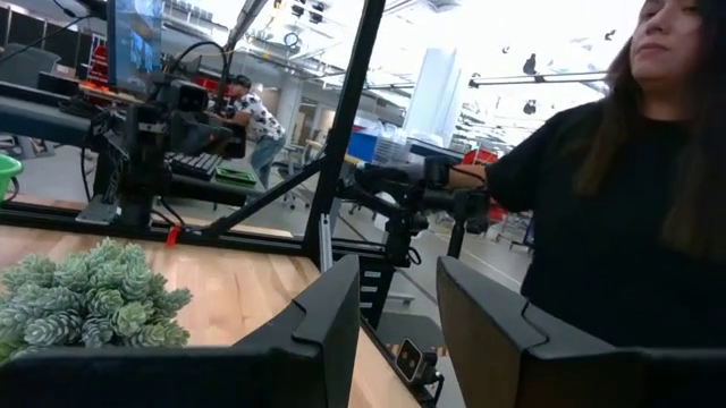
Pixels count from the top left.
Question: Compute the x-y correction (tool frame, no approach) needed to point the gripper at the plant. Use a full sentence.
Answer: To face the plant head-on, the hand should translate 21.5 centimetres to the left and 10.3 centimetres down.

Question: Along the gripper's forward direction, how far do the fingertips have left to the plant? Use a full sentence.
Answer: Along the gripper's pointing direction, the plant lies ahead of the fingertips by 13.4 centimetres.

